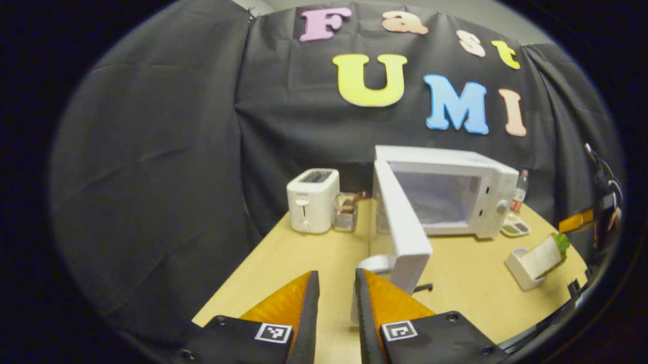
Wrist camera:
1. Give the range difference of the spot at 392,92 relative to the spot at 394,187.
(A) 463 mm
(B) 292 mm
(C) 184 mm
A
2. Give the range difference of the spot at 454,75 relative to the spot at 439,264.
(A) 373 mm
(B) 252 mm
B
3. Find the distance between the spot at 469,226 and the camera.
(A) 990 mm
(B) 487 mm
B
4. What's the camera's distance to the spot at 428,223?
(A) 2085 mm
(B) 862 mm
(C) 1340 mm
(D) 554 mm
D
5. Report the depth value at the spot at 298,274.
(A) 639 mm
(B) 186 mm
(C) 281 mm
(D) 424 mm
D
